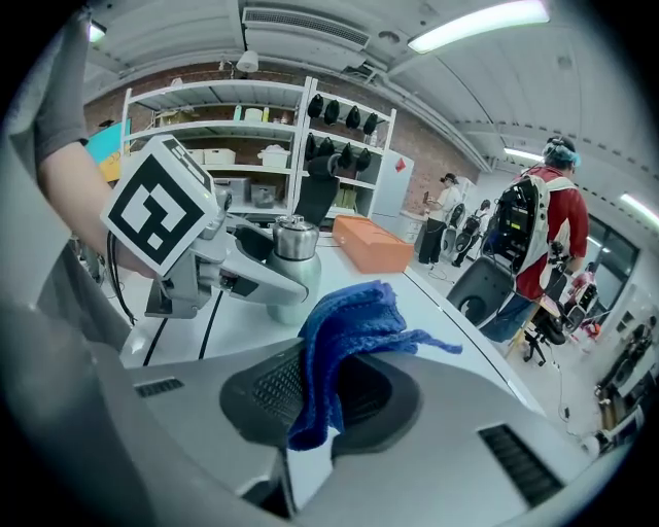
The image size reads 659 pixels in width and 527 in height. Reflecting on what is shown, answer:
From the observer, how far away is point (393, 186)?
189.7 cm

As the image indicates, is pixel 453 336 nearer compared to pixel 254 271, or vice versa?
pixel 254 271

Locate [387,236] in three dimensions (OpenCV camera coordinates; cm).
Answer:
(17.8, -7.9, 44.8)

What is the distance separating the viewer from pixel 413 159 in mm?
2393

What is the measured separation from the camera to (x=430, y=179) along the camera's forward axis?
2.708 m

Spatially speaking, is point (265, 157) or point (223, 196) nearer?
point (223, 196)

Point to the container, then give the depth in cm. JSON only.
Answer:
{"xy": [290, 262], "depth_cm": 16.8}

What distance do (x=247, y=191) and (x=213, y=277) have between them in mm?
1802

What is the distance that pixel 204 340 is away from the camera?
0.512 feet

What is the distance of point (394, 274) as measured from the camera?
1.309 feet

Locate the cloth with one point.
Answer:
[350,314]

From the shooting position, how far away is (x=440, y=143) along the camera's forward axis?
233.3 cm

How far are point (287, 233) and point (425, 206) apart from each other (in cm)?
380.0

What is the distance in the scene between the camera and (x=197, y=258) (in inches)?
3.93

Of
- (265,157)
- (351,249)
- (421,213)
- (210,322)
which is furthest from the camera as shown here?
(421,213)

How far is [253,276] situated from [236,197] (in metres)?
1.704

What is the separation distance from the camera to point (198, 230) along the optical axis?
0.087 metres

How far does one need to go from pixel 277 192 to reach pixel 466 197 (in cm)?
403.4

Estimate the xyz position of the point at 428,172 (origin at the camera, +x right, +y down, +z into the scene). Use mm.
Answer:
(2061, -1856, 2610)
